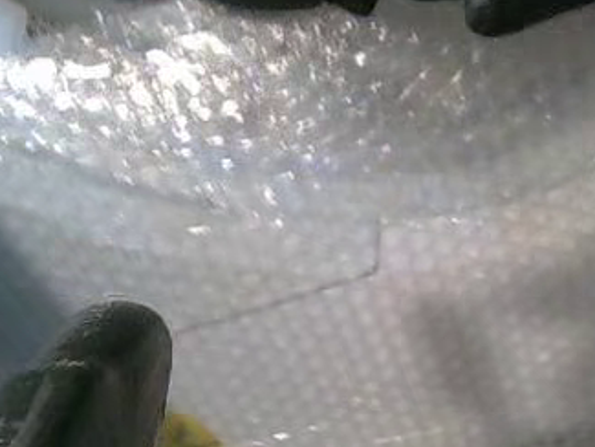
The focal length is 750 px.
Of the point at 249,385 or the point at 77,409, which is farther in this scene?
the point at 249,385

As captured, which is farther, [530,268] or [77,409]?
[530,268]

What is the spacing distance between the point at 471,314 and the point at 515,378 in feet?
0.123

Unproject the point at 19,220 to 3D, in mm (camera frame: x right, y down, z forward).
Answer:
(-96, -1, 266)

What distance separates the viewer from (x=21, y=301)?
0.915ft

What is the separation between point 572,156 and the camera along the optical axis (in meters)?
0.249

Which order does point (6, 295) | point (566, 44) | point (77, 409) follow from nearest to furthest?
point (77, 409), point (566, 44), point (6, 295)

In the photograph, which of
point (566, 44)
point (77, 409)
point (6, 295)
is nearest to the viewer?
point (77, 409)

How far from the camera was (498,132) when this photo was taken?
0.809ft

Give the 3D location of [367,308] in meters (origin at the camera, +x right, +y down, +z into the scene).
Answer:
(0.026, 0.032, 0.274)

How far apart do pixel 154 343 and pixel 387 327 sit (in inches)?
7.43

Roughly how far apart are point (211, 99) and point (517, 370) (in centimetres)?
15.6

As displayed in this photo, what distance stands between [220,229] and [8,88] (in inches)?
3.30

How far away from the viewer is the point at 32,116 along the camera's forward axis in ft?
0.842

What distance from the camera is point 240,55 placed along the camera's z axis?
0.247m

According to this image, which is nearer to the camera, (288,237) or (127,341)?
(127,341)

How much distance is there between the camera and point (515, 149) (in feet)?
0.815

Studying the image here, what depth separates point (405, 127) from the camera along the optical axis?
24.8cm

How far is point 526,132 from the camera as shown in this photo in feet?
0.808

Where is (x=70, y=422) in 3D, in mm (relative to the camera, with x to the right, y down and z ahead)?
(-21, 19, 70)

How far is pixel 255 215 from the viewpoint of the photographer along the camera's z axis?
0.262 meters

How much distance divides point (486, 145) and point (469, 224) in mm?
29

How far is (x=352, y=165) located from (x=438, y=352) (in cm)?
8.3
